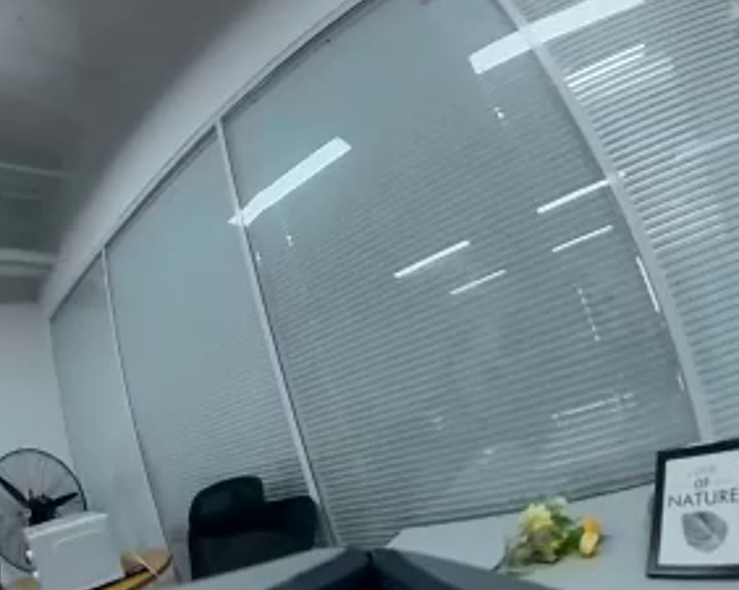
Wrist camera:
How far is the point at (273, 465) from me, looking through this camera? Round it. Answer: around 129 centimetres
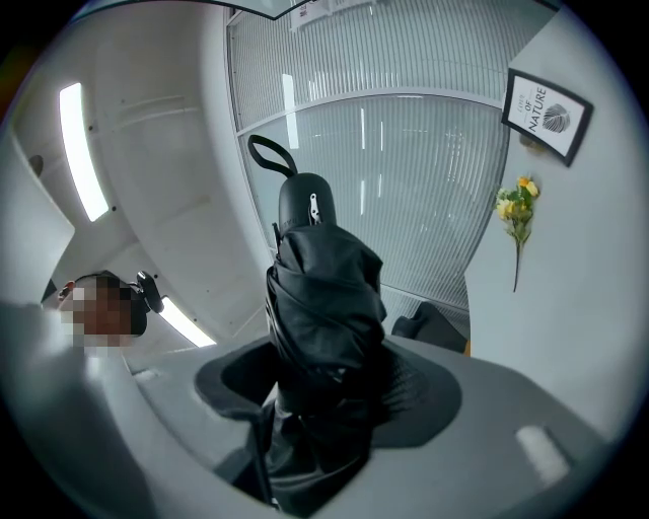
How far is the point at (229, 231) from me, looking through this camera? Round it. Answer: around 202 centimetres
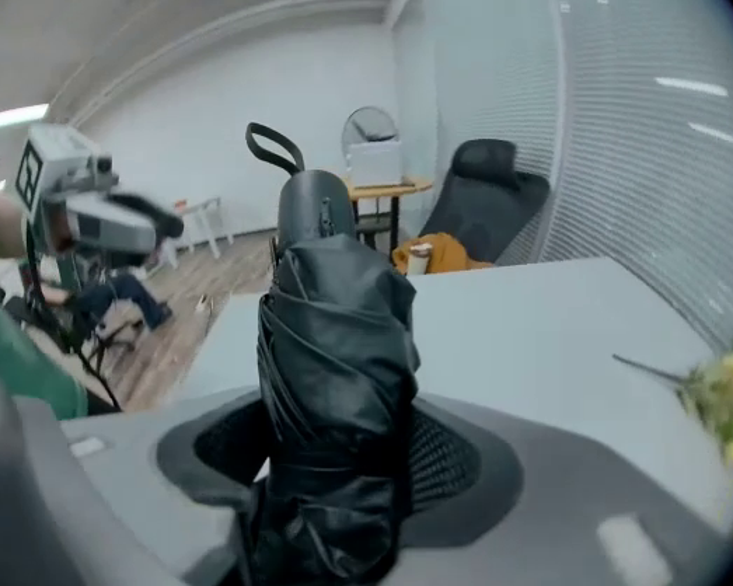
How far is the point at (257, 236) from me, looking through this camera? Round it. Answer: around 284 centimetres
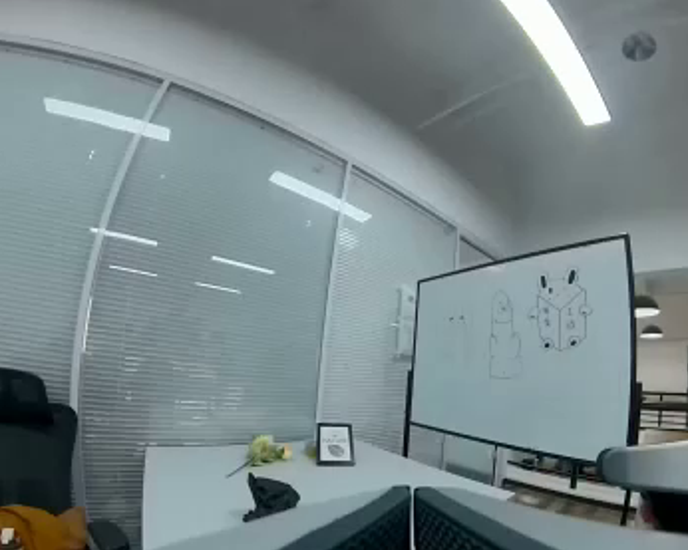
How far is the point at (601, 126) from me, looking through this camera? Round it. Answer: around 219 centimetres
